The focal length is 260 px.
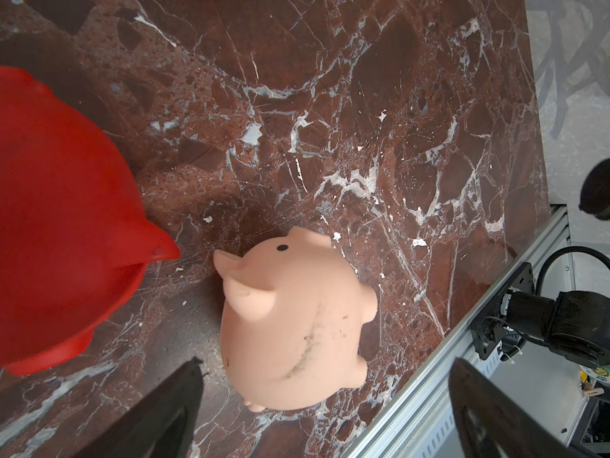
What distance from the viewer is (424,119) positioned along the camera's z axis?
32.5cm

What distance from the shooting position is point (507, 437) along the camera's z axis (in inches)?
2.41

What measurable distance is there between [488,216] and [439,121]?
182 millimetres

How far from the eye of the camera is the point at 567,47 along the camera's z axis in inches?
17.77

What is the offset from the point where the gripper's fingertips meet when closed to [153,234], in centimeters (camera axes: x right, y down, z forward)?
(-8.2, -4.8, 3.8)

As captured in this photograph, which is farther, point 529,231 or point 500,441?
point 529,231

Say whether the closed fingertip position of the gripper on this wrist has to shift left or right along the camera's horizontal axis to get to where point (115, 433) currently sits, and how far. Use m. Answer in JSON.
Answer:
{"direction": "left", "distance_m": 0.054}

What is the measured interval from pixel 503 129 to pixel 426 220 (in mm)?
241

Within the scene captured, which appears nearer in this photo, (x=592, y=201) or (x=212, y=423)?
(x=592, y=201)

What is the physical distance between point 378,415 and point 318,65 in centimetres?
38.2

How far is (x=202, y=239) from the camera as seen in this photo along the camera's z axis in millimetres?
215

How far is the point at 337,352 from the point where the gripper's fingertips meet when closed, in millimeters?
70

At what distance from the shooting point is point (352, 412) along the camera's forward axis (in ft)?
0.967

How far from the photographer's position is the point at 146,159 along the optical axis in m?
0.196

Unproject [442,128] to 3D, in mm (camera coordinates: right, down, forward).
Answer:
(191, -130, 341)

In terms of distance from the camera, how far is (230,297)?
0.144 metres

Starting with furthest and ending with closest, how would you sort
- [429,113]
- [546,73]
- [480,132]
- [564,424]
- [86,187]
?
[564,424] > [546,73] > [480,132] > [429,113] > [86,187]

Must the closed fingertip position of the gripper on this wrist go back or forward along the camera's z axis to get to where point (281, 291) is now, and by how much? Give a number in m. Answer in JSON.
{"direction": "forward", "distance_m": 0.057}

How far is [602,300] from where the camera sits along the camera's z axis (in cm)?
31.9

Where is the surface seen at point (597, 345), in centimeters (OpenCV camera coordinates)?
(37.8, 14.1, 30.3)

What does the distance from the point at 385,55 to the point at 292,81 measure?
0.129 meters

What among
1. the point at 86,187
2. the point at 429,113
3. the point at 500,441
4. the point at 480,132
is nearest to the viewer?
the point at 500,441

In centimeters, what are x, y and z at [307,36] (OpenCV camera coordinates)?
(0.3, -17.3, 24.6)

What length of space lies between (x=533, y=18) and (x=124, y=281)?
0.755m

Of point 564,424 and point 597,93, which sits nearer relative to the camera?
point 597,93

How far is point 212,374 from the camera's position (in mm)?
225

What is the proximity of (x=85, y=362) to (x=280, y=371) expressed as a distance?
141 mm
